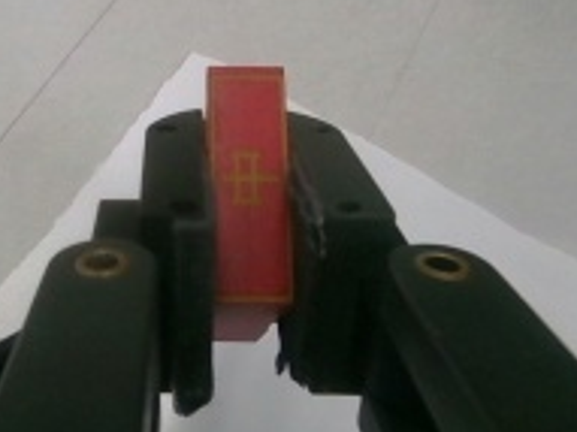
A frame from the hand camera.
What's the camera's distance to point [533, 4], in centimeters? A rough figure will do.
Point [533, 4] sits about 25 centimeters away.
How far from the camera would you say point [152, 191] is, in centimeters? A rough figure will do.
Estimated at 9 centimeters.
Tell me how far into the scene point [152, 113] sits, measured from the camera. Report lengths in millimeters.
Maybe 191 millimeters.
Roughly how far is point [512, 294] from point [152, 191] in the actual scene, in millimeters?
Approximately 47 millimeters.
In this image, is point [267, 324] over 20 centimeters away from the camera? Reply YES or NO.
NO
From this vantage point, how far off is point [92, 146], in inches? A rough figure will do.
Roughly 7 inches from the viewpoint.
